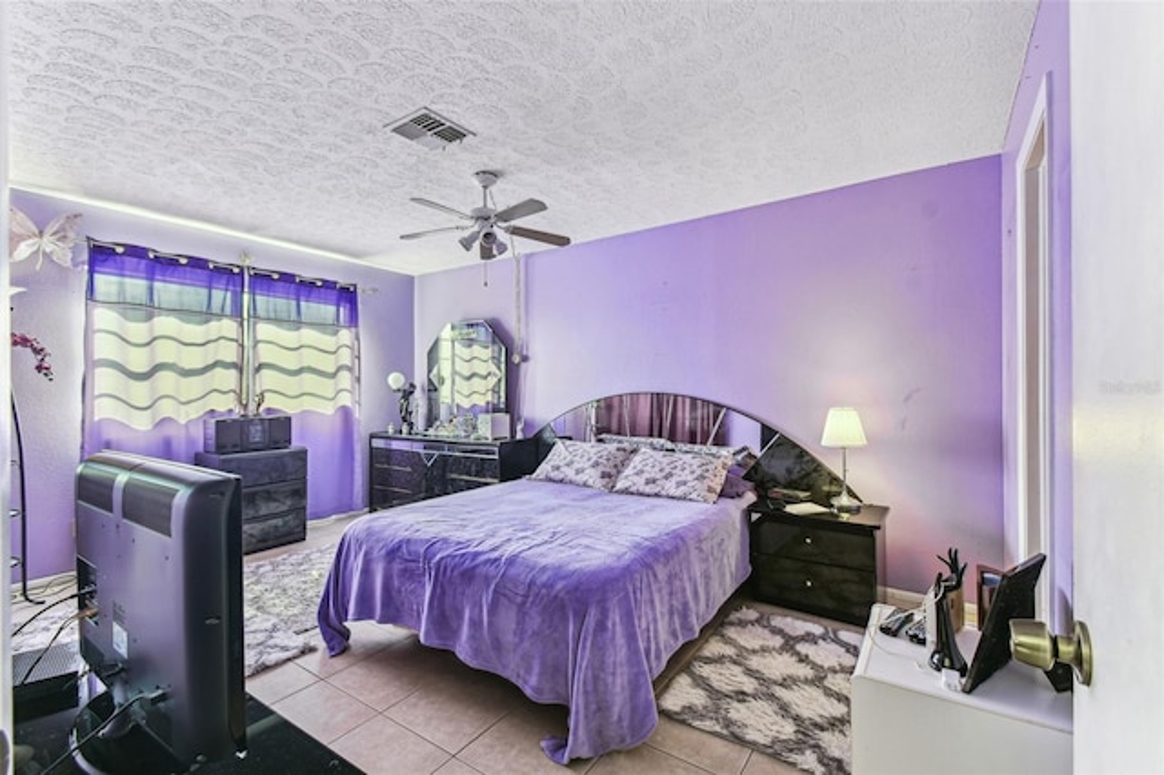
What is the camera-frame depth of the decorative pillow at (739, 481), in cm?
343.8
